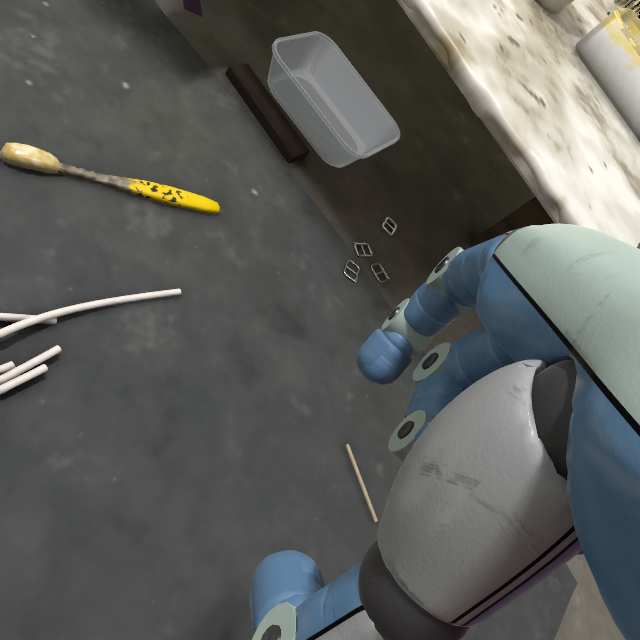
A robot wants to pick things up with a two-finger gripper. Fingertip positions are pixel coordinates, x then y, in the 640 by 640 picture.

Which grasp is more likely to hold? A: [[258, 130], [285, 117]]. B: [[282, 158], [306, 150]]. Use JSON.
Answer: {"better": "A", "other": "off_balance"}

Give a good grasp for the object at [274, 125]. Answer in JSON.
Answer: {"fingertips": [[245, 114], [280, 107]]}

